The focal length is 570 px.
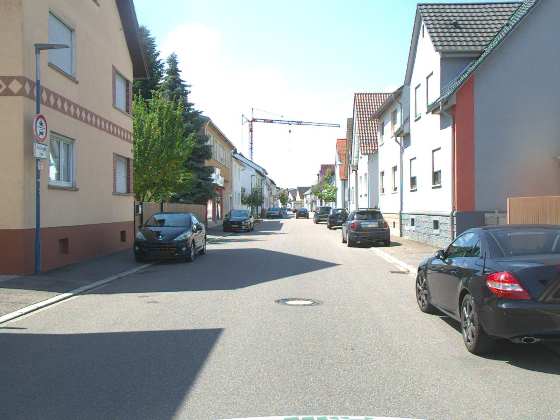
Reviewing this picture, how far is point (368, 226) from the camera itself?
2222 cm

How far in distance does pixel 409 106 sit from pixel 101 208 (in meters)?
15.9

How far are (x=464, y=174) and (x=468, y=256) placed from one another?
12.6 meters

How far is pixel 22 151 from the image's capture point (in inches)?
488

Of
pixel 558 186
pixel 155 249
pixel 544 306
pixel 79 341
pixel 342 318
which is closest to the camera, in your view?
pixel 544 306

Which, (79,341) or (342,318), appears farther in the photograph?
(342,318)

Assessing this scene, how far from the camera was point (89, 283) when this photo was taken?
476 inches

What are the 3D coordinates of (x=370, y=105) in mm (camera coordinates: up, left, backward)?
(7552, -6820, -42409)

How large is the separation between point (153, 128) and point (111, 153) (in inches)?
289

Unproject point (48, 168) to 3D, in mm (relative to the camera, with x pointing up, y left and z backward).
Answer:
(960, 5553, -13752)

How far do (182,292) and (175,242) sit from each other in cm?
582

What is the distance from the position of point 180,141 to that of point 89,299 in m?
18.4

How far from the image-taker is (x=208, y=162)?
4239cm

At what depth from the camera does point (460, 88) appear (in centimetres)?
1857

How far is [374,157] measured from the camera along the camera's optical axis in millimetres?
39297

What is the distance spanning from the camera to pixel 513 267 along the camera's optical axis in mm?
5554

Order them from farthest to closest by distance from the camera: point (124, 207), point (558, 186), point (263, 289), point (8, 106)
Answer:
point (124, 207)
point (558, 186)
point (8, 106)
point (263, 289)

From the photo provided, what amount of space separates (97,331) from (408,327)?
157 inches

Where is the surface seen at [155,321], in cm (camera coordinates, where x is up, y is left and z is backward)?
(-146, 171, -782)

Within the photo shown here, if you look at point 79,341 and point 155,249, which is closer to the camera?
point 79,341

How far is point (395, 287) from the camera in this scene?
11.0 meters

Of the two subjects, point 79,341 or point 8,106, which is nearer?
point 79,341

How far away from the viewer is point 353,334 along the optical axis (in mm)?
6914
